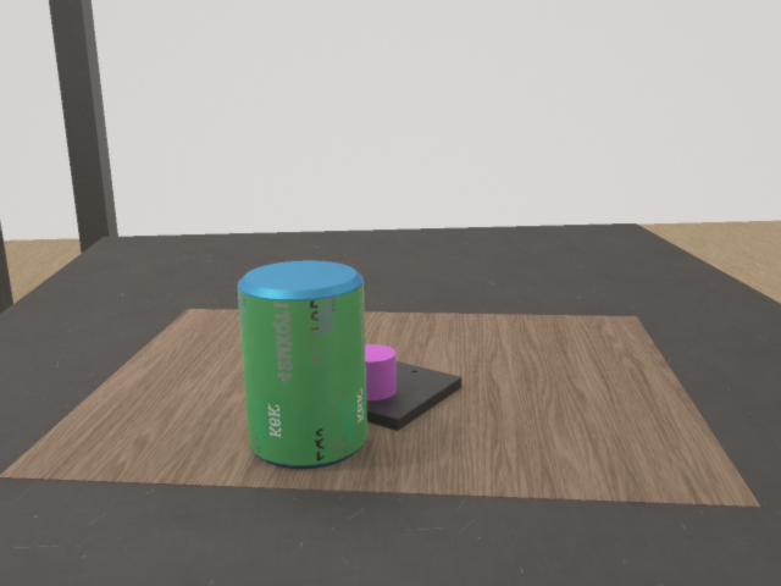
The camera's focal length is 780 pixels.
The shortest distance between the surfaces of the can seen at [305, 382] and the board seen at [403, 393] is 0.7 cm.
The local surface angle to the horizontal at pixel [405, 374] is 0 degrees.
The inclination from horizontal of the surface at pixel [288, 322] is 90 degrees.
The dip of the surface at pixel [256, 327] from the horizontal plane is 90 degrees.
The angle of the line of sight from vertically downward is 73 degrees.
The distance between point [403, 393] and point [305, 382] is 11.8 cm.
